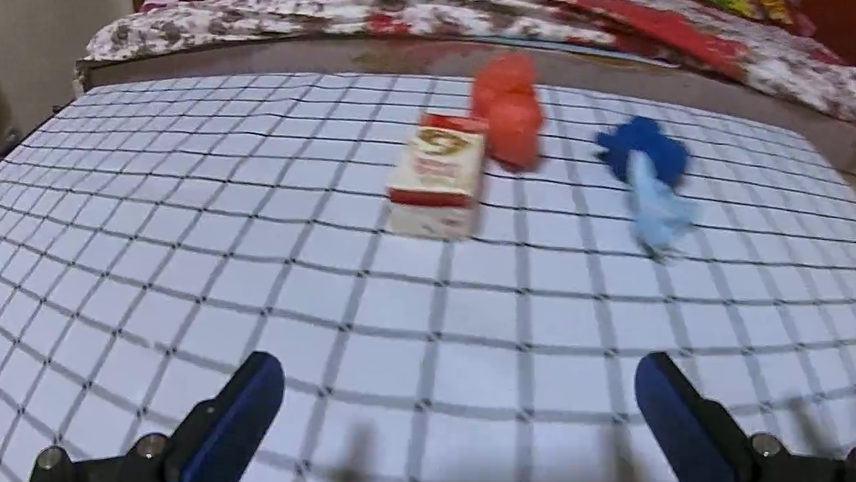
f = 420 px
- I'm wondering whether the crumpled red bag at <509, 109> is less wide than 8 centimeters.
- Yes
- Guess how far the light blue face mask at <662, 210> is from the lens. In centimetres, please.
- 24.9 centimeters
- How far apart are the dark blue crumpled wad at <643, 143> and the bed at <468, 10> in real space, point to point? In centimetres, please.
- 32.9 centimeters
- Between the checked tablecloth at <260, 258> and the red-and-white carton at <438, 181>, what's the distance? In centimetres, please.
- 11.8 centimeters
